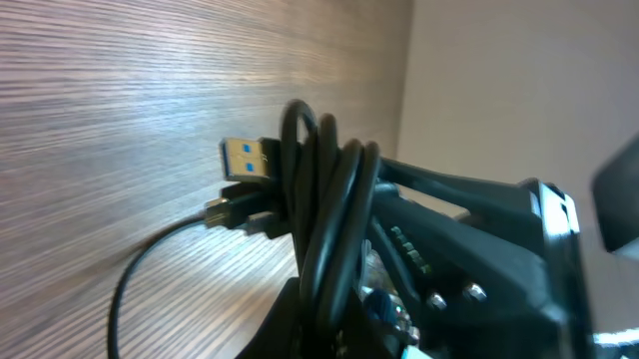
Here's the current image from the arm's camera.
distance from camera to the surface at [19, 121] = 156 mm
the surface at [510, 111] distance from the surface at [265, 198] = 801 mm
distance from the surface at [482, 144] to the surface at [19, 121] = 853 mm
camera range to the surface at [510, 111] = 756 mm
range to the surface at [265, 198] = 131 mm
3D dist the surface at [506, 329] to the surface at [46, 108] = 240 mm
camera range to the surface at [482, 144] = 804 mm
